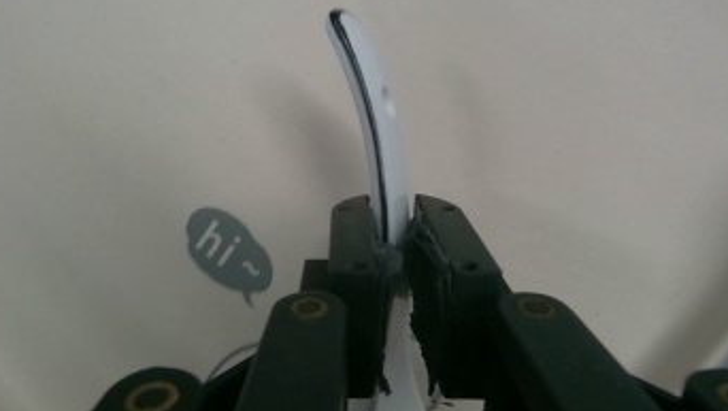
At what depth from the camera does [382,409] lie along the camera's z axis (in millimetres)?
94

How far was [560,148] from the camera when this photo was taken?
13.8cm

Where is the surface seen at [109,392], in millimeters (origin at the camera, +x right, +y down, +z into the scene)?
(-31, 23, 56)

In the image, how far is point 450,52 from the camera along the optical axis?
144 mm

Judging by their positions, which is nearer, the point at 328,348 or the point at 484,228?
the point at 328,348

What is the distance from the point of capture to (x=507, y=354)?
0.068 metres

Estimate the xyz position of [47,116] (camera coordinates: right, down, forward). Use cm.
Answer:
(-10.5, -3.0, 15.0)

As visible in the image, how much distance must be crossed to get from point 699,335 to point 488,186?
0.229ft

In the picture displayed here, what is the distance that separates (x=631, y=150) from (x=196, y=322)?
0.138 meters

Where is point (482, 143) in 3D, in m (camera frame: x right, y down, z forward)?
(0.035, -0.018, 0.139)

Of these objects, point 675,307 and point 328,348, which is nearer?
point 328,348

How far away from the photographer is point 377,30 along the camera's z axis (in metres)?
0.147

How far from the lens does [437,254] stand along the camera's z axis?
8.4 centimetres

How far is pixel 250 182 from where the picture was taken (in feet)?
0.466

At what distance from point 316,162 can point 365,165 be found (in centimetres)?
1.5

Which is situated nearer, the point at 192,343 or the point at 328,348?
the point at 328,348

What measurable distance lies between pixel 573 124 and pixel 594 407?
0.105 metres

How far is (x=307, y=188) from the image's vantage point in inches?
5.53

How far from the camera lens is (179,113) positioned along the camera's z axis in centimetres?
14.7

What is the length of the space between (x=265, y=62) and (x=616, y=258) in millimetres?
121

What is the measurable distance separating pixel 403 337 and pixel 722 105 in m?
0.119
